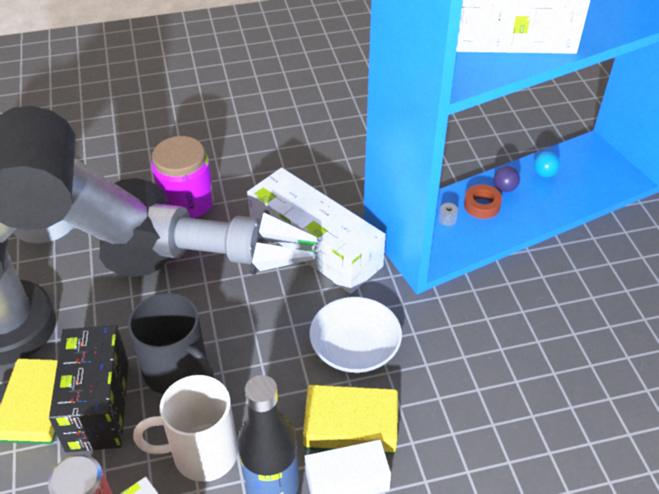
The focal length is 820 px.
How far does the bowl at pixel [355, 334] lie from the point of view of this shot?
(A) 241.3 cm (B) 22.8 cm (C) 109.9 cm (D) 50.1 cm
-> (C)
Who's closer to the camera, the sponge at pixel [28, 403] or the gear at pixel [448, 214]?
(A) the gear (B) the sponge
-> (B)
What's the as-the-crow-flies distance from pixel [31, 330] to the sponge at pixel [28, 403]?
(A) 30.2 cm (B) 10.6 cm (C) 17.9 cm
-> (B)
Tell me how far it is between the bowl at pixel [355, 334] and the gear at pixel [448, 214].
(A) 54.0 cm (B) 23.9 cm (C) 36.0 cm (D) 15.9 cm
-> (B)
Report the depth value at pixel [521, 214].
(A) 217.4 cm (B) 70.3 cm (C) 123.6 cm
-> (C)
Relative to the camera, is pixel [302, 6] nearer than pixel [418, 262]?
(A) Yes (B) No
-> (B)
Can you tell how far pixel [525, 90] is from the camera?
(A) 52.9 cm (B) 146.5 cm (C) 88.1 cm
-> (B)
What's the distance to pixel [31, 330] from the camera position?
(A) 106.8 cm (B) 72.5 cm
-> (A)
